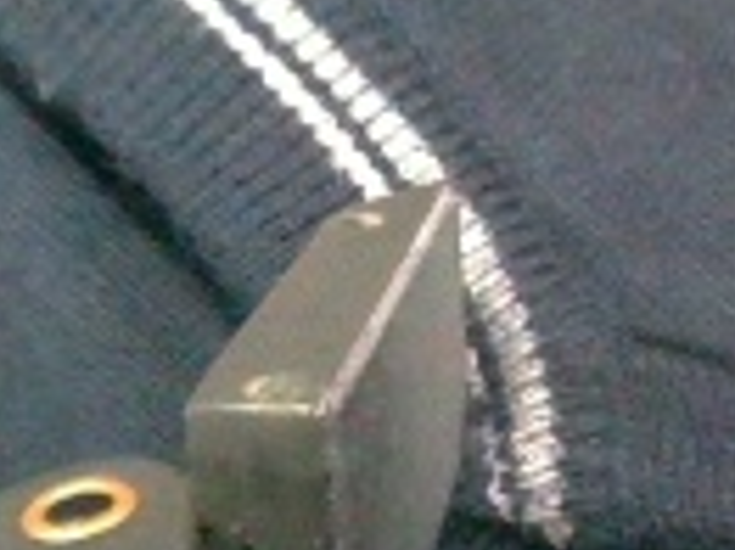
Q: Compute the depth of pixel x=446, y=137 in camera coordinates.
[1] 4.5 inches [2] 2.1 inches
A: [1] 4.5 inches
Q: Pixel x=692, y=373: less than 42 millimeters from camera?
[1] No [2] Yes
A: [1] No
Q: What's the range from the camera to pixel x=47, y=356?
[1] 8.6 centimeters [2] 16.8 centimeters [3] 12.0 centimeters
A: [3] 12.0 centimeters
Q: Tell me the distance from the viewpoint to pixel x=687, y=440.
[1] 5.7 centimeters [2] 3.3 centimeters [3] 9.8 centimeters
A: [3] 9.8 centimeters
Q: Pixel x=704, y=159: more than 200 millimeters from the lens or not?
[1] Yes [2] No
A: [2] No
